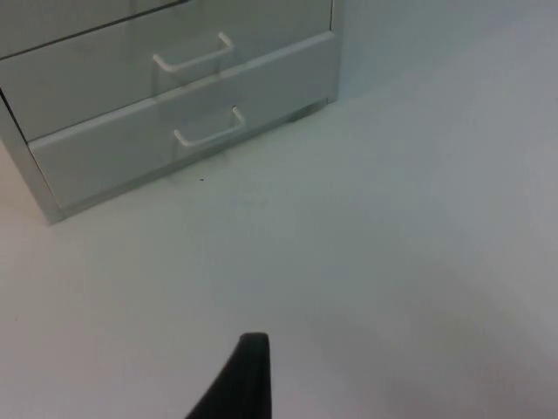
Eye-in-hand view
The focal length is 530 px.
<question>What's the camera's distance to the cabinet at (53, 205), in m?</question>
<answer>Its depth is about 0.505 m.</answer>
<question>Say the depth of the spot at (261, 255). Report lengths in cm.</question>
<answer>It's 48.9 cm away.</answer>
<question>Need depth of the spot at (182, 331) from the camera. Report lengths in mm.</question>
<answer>Looks like 440 mm.</answer>
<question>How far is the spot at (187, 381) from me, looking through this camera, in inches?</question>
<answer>16.2 in, roughly.</answer>
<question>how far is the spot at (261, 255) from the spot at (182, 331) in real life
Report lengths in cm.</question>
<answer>Straight line: 9.9 cm.</answer>
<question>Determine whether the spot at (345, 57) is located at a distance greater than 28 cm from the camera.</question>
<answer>yes</answer>
